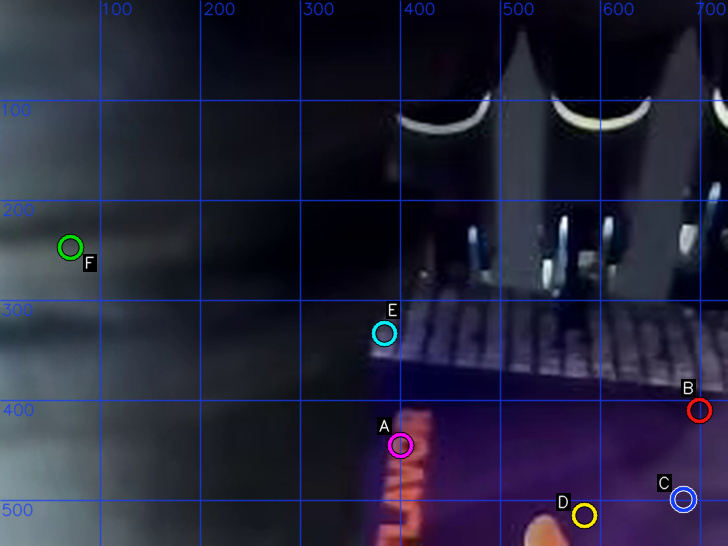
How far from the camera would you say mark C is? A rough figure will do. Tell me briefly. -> 8 cm, roughly.
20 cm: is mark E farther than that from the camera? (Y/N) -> N.
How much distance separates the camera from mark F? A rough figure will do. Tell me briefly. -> 5 cm from the camera.
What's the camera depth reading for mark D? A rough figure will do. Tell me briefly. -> Roughly 8 cm.
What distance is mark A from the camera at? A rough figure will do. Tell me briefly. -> I'd estimate 9 cm.
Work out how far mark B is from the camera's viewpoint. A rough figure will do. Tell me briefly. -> 9 cm from the camera.
